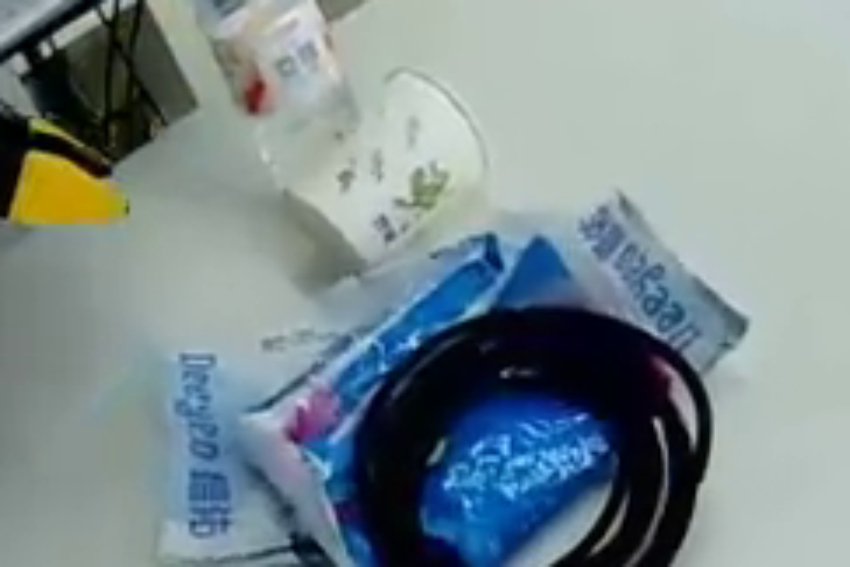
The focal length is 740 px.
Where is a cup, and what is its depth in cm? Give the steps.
Pixel: (407, 176)
Opposite edges: (330, 247), (463, 113)
Apparent size = sqrt((463 - 330)^2 + (247 - 113)^2) = 189 px
Real size ≈ 8.6 cm
Distance = focal length * real size / apparent size = 740 * 8.6 / 189 = 33.7 cm
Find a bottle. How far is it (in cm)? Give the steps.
Pixel: (274, 54)
Opposite edges: (215, 58), (320, 10)
Apparent size = sqrt((320 - 215)^2 + (58 - 10)^2) = 115 px
Real size ≈ 5.7 cm
Distance = focal length * real size / apparent size = 740 * 5.7 / 115 = 36.7 cm
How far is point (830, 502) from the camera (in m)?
0.18
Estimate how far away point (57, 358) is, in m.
0.39
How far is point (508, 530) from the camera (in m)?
0.21
